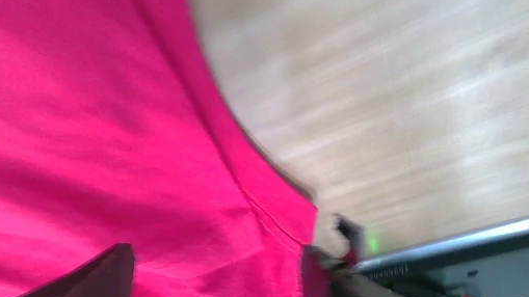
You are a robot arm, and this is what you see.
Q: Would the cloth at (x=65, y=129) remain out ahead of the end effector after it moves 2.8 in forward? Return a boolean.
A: false
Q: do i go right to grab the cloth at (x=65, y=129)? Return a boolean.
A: false
